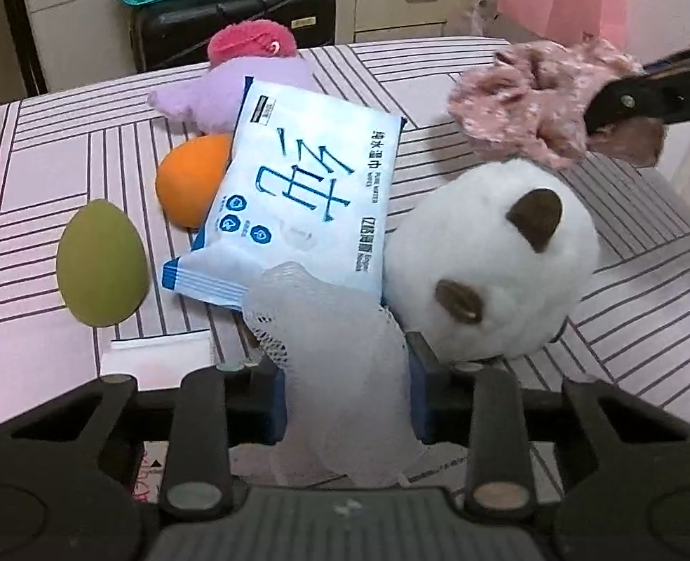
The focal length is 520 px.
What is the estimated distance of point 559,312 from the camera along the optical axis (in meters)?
0.177

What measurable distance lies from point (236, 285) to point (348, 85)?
20.7cm

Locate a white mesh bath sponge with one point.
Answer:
[331,350]

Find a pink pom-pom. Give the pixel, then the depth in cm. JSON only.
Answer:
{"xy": [247, 43], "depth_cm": 29.8}

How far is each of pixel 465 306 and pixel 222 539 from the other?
0.125 metres

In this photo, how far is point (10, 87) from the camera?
101.9 cm

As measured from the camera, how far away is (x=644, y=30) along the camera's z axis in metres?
0.728

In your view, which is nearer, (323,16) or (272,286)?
(272,286)

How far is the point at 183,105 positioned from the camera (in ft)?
0.889

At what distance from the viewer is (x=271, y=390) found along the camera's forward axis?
0.112 m

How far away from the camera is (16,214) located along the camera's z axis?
24.1 cm

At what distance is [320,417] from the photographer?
0.136m

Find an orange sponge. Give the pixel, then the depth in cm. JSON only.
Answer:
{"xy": [192, 176], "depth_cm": 22.1}

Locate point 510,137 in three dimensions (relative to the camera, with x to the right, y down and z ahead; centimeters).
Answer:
(7.8, -6.6, 23.0)

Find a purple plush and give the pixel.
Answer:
(234,90)

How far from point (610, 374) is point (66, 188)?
0.287 m

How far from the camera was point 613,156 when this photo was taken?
0.720 ft

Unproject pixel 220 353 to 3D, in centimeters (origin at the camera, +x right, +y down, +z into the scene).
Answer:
(-4.9, 2.9, 20.2)

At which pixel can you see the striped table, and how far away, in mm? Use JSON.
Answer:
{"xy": [689, 308], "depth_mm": 229}

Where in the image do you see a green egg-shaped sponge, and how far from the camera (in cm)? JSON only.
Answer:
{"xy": [101, 263], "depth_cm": 18.6}

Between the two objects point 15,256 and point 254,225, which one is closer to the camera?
point 254,225

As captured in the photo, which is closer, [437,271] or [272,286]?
[272,286]

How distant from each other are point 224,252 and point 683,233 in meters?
0.257
